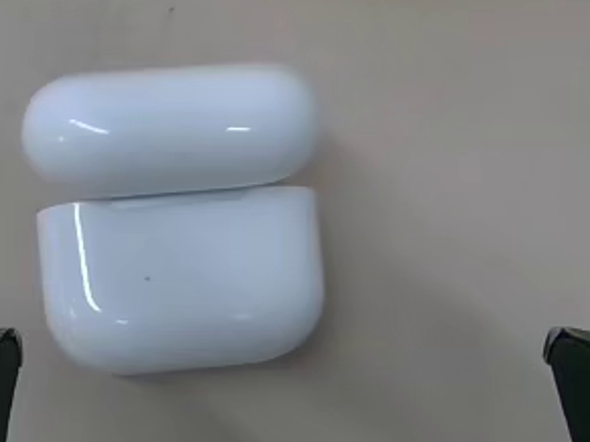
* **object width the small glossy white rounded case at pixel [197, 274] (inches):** 1.8
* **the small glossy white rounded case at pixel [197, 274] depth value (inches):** 5.0
